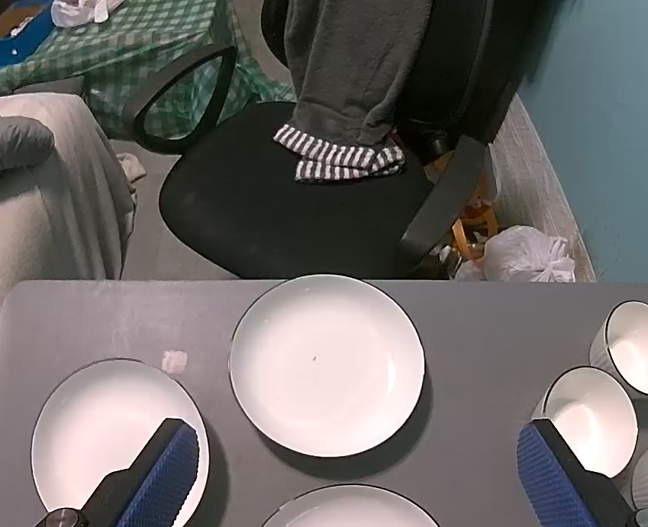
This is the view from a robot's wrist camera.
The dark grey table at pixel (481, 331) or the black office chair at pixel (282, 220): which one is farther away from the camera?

the black office chair

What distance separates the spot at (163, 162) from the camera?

1462 millimetres

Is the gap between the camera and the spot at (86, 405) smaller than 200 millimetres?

nope

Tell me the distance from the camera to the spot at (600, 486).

78 millimetres

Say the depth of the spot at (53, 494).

333 millimetres

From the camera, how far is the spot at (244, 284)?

482 millimetres

